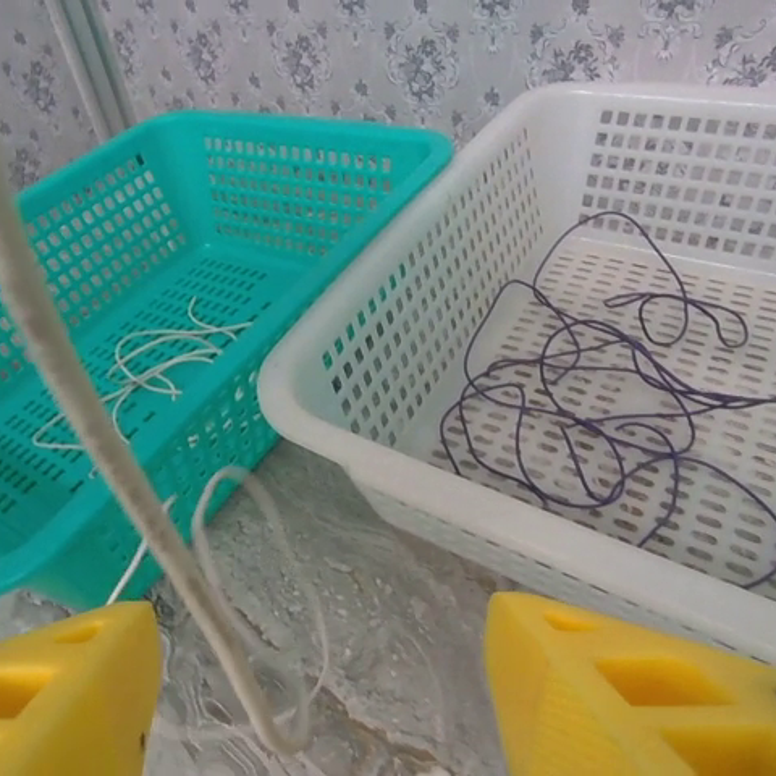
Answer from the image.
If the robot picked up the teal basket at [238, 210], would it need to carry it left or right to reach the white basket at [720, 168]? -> Right
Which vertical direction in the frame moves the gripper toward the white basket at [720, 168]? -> Up
